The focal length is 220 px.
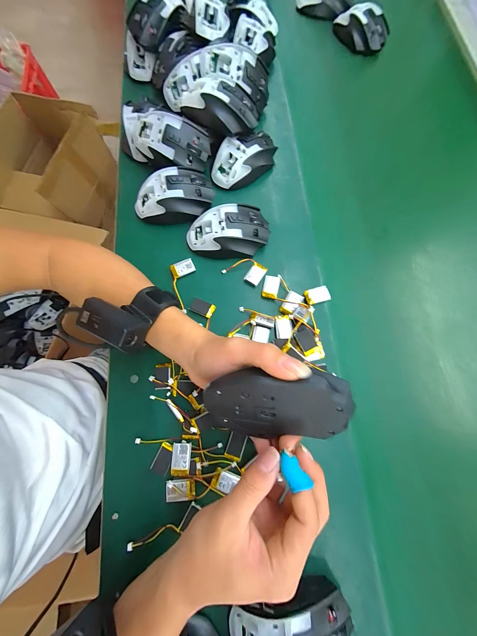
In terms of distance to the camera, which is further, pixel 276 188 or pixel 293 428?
pixel 276 188

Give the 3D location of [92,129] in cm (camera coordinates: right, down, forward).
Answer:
(-57.1, -74.0, 87.4)

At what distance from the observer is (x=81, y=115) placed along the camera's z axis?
33.31 inches

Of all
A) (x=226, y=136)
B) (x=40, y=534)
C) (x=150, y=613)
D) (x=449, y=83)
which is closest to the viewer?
(x=150, y=613)

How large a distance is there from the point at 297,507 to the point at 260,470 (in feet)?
0.110

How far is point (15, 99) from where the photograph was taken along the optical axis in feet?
2.819

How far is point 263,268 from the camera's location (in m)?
0.319

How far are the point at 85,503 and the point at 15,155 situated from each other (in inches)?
56.19

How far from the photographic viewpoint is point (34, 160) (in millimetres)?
999

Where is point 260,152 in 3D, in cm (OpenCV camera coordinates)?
(3.4, -25.3, 34.2)

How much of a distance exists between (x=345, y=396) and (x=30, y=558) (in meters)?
0.375

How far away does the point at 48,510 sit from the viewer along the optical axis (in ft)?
0.837

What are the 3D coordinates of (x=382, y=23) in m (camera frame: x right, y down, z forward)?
(0.282, -0.579, 0.439)

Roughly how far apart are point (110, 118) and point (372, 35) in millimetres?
1572

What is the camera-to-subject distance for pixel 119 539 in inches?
9.38

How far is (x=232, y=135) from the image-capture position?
33.6cm

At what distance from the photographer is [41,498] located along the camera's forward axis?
0.821 feet

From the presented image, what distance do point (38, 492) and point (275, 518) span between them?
26.2cm

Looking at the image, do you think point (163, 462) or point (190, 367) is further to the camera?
point (163, 462)

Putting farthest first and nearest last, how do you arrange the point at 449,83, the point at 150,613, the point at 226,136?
1. the point at 449,83
2. the point at 226,136
3. the point at 150,613

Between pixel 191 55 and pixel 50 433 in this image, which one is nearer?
pixel 50 433

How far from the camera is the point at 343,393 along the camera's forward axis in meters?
0.162

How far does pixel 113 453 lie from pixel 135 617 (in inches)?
5.68
